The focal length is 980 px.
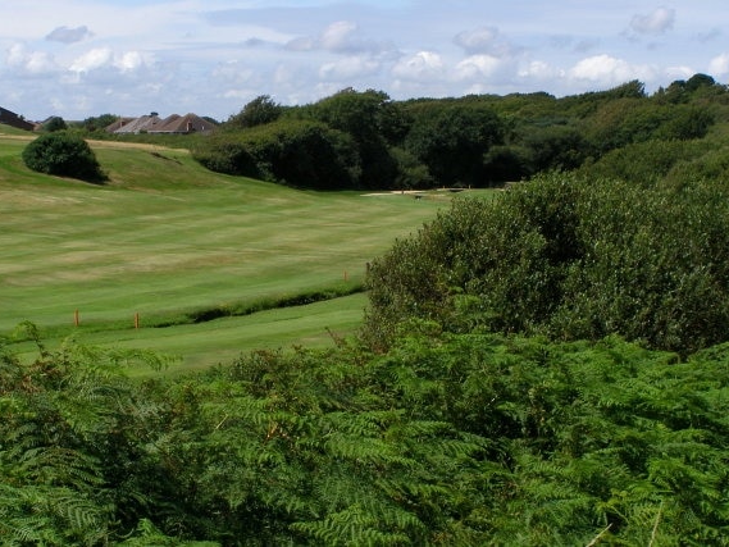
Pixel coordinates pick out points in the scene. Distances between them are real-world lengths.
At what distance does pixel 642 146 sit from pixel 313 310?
29004 millimetres

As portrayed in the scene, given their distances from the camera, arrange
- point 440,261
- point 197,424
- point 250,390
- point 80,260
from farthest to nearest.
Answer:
1. point 80,260
2. point 440,261
3. point 250,390
4. point 197,424

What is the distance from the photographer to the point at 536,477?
5716mm

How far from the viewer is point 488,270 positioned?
47.4 ft

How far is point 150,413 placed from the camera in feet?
17.9

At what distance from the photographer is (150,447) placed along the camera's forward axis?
505 centimetres

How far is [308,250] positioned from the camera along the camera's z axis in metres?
44.6

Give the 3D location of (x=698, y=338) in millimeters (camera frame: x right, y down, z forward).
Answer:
(4637, 906, 13600)

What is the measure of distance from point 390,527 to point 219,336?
64.7 feet

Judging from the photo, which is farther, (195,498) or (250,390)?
(250,390)

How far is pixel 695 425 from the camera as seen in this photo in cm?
653

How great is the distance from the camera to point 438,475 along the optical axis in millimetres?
5502

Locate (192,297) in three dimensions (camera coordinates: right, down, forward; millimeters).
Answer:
(-5416, 768, 30866)

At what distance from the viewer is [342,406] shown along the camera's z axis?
6406mm

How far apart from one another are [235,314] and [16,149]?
4913cm

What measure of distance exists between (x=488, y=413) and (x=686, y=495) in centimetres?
173

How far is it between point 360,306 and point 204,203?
117ft

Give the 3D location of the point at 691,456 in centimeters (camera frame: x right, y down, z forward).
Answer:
(192, 108, 576)

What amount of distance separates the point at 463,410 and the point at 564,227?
940cm

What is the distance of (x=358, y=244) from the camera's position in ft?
157

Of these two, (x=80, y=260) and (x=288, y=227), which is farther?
(x=288, y=227)

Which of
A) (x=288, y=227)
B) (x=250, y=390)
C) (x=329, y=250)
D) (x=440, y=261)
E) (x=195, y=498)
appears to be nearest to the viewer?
(x=195, y=498)

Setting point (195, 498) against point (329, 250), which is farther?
point (329, 250)
